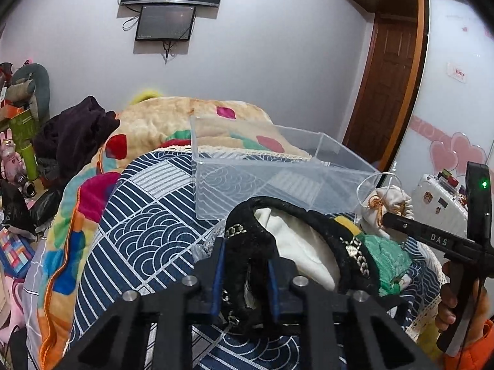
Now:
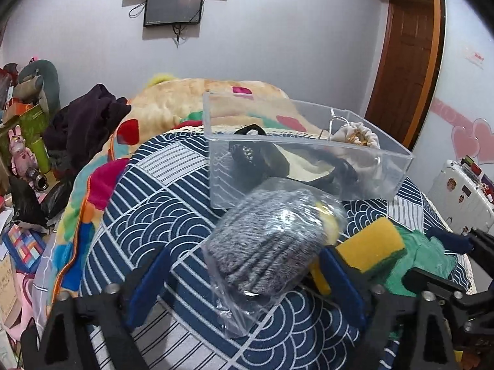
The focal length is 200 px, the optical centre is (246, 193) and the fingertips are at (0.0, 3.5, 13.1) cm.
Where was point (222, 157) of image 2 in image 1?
[206, 176]
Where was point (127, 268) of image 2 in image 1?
[126, 268]
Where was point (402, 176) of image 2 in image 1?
[370, 191]
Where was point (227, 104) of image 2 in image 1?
[211, 124]
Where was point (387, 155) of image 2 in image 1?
[355, 174]
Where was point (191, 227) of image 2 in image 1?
[179, 235]
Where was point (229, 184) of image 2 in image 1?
[212, 200]
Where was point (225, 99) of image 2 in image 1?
[209, 120]
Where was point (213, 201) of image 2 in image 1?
[198, 213]
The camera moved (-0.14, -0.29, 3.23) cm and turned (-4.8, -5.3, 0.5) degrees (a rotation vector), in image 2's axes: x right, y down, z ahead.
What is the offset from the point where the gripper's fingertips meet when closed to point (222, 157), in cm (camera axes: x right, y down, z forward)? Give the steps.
Match in image 1: (206, 176)
Lens distortion: small
Without the rotation = (206, 176) rotated by (4.8, 5.3, -0.5) degrees = (224, 160)
Shift in y = 160 - 157 = 3 px, too small to triangulate
Estimated depth ≈ 14.4 cm
Right of the camera = (x - centre x) * depth / focal length = (222 - 246) * 14.4 / 200 = -1.7 cm
Down from the camera = (y - centre y) * depth / focal length = (157 - 193) * 14.4 / 200 = -2.6 cm
From the fingertips = (right, down, depth) - fingertips = (-1.7, -2.6, 14.4) - (0.0, 3.5, 13.1) = (-1.7, -6.1, 1.3) cm
Is that point where the fingertips would close? no
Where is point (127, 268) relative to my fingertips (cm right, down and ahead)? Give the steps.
Match in image 1: (126, 268)
Lens distortion: too large to triangulate
Estimated depth ≈ 12.1 cm
Right of the camera ≈ -8.8 cm
Down from the camera ≈ 5.6 cm
From the fingertips = (right, down, depth) - fingertips = (-8.8, 5.6, 12.1) - (0.0, 3.5, 13.1) = (-8.8, 2.1, -1.0) cm
Is that point where the fingertips would close? no
